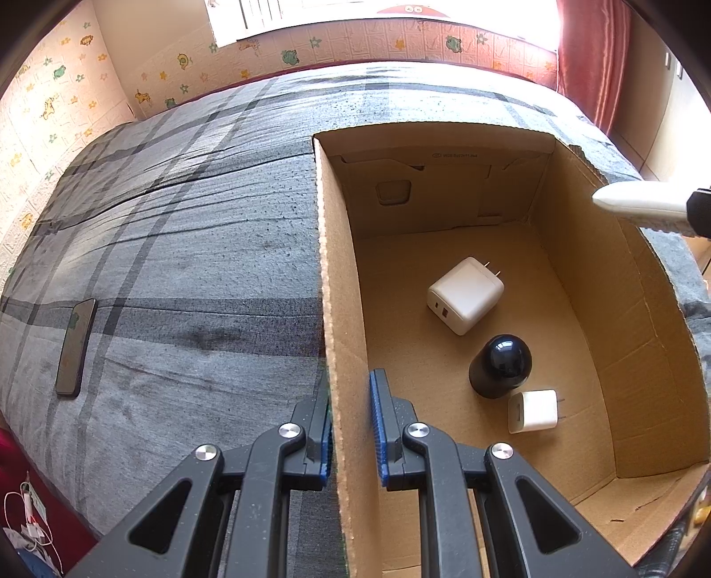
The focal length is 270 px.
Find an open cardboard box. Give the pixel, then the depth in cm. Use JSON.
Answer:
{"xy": [331, 276], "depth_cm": 10.6}

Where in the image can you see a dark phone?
[75,347]

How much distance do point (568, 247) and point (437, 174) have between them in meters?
0.139

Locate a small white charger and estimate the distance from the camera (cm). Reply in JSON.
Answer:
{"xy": [533, 411], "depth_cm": 13.9}

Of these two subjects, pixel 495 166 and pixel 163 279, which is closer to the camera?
pixel 495 166

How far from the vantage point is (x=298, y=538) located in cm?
13.4

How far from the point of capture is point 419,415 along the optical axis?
17.3cm

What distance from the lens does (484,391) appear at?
162 mm

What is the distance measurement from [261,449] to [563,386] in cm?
21.9

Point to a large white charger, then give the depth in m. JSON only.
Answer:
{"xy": [467, 295], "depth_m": 0.185}

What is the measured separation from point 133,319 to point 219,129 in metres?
0.473

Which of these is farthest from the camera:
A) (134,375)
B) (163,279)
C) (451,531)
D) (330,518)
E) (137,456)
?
(163,279)

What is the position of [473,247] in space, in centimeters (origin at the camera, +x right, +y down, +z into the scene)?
(11.5, -5.6, 23.5)

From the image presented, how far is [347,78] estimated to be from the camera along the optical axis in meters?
0.511

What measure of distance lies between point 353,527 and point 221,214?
13.90 inches

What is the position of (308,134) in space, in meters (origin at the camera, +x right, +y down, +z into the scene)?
(-0.069, -0.286, 0.385)

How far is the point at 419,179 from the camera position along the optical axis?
20.3 cm

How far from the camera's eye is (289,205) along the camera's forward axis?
297 mm

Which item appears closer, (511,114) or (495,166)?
(495,166)

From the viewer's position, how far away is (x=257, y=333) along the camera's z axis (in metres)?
0.221

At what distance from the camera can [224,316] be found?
23.3 centimetres
